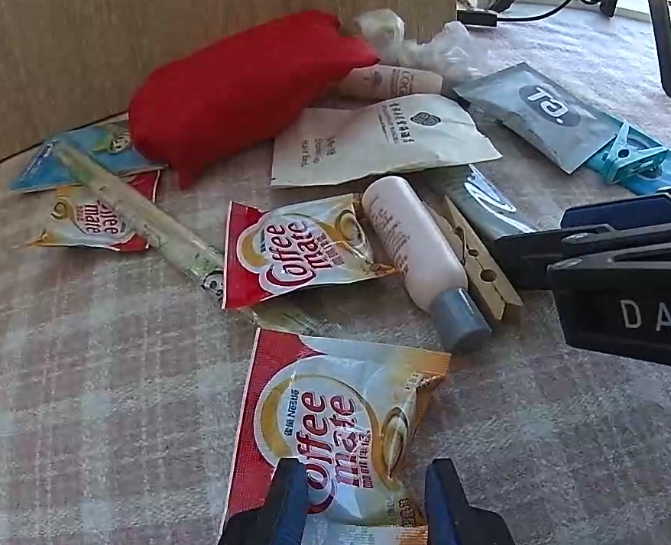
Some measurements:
The camera is separated from the spot at pixel (632,263) by 7.2 centimetres.
Seen from the camera, the spot at pixel (646,423) lies at a depth of 12.6 centimetres.
Measured point to point, the spot at pixel (435,196) and the spot at pixel (389,484) are 11.3 centimetres apart.
The spot at pixel (435,196) has a depth from the camera of 18.4 centimetres.
In camera coordinates, the spot at pixel (503,544) has a depth of 7.7 centimetres.
The estimated distance from the spot at pixel (503,544) to the spot at pixel (632,263) is 6.0 centimetres.
The spot at pixel (646,423) lies at a distance from the spot at pixel (459,17) of about 32.0 centimetres.
